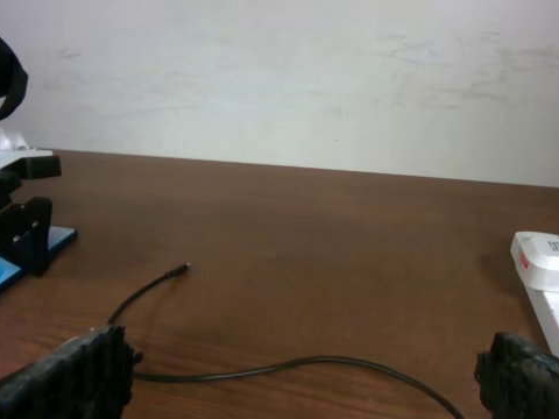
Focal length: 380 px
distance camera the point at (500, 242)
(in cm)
42.5
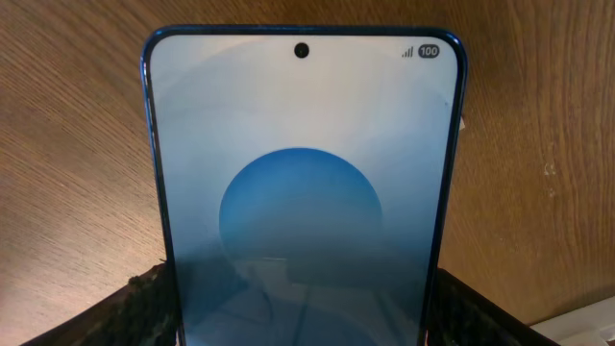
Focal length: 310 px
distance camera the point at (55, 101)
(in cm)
14.0
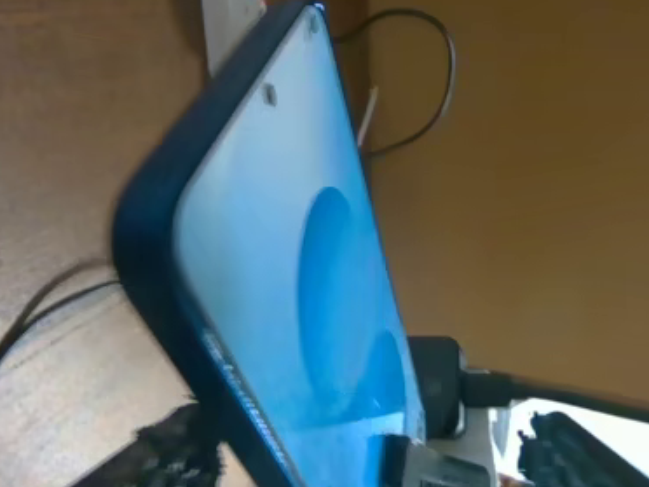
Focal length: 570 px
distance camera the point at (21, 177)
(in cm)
31.4
